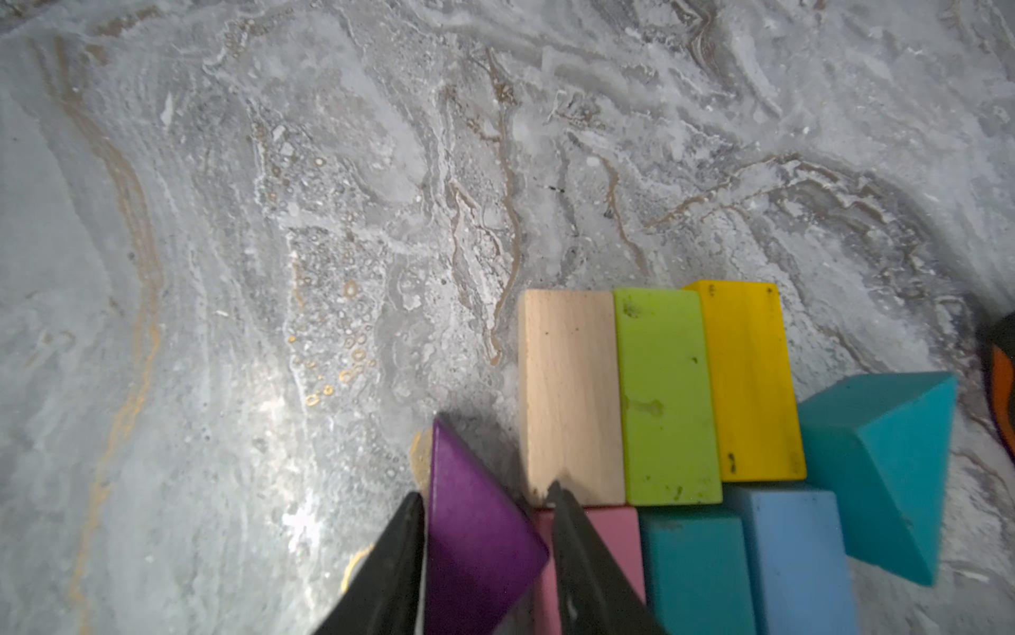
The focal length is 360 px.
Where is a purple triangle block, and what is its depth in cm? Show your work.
Location: (488, 556)
Edge pixels: (428, 526), (535, 531)
Span in the image = √((535 − 428)² + (531 − 526)²) = 107 px
Physical span ≈ 2.6 cm
Distance = focal length × physical span / span in the image = 360 × 2.6 / 107 = 8.7 cm
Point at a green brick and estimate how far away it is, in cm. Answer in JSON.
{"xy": [671, 455], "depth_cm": 10.6}
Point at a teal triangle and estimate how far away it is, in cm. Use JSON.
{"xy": [875, 426], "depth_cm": 9.6}
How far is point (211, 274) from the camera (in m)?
0.11
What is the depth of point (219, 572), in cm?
9.9
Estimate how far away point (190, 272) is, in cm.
11.3
